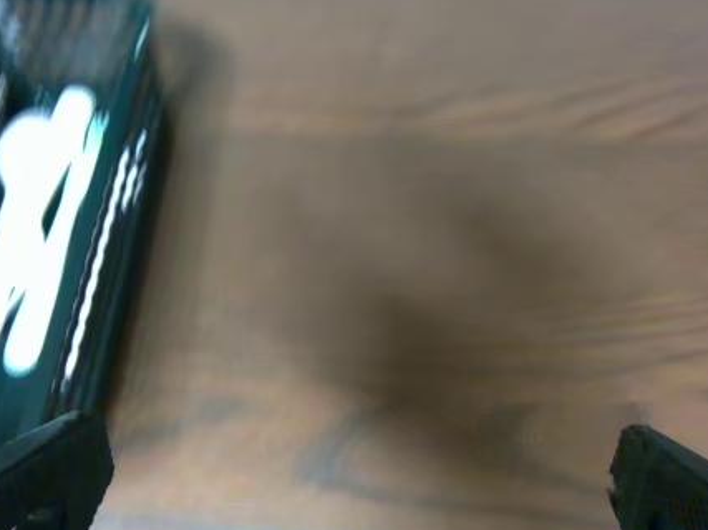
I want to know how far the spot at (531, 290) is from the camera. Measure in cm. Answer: Estimated at 31.8 cm.
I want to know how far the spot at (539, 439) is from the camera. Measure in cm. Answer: Estimated at 28.2 cm.
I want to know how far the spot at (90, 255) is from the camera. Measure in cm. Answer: Estimated at 24.0 cm.
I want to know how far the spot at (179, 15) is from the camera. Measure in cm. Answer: Estimated at 41.0 cm.
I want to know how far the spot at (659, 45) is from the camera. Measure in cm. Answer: Estimated at 40.4 cm.
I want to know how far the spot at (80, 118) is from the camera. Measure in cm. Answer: Estimated at 34.9 cm.
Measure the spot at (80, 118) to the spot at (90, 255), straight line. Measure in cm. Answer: 15.5 cm or so.
